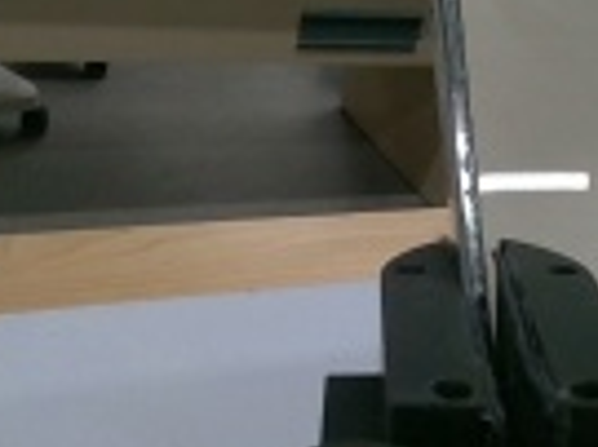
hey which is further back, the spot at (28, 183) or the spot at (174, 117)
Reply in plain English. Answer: The spot at (174, 117) is deeper.
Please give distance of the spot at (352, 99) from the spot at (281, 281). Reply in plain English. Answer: Best guess: 5.6ft.
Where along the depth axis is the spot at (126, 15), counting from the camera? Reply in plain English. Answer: That's 4.5ft.
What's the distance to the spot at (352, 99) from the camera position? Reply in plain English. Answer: 7.0ft, roughly.
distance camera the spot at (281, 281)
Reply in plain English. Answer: The spot at (281, 281) sits about 1.5ft away.
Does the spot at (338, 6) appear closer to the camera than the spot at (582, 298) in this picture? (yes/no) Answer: no
